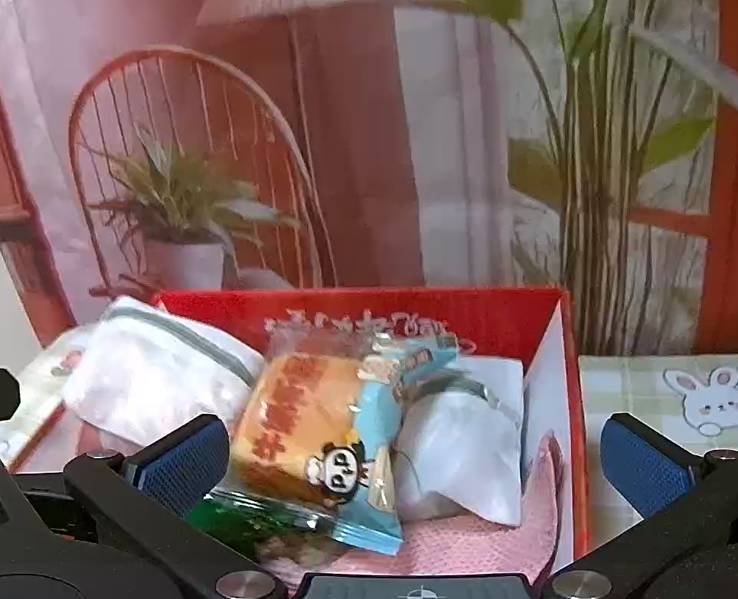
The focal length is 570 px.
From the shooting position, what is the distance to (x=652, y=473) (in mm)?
101

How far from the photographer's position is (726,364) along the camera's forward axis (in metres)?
0.446

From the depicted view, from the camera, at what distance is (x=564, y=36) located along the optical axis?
42.4 cm

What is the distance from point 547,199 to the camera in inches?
20.01

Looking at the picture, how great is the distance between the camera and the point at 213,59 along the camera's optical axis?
0.567m

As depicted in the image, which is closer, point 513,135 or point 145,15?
point 513,135

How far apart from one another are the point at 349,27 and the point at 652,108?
0.935ft

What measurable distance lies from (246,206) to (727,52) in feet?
1.737

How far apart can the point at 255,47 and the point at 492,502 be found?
490 mm

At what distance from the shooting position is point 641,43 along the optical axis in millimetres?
396

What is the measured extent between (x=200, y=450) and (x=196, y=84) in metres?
0.572

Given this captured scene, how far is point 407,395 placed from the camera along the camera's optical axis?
0.942 feet

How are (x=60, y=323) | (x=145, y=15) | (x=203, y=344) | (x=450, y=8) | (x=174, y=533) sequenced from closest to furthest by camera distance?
(x=174, y=533), (x=203, y=344), (x=450, y=8), (x=145, y=15), (x=60, y=323)

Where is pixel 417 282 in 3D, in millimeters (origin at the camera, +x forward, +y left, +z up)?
(620, -53, 18)

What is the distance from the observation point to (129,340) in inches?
12.32

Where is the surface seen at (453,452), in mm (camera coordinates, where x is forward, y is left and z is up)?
(261, -39, -72)

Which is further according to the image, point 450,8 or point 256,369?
point 450,8

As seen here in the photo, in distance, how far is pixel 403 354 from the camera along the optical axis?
286 millimetres

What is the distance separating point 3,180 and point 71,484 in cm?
98.4

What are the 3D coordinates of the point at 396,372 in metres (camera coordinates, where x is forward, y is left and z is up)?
(0.280, -0.013, -0.036)

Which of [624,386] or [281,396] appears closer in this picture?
[281,396]

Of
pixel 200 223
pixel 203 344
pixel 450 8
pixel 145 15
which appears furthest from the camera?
pixel 200 223

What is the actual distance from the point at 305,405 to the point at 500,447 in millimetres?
99
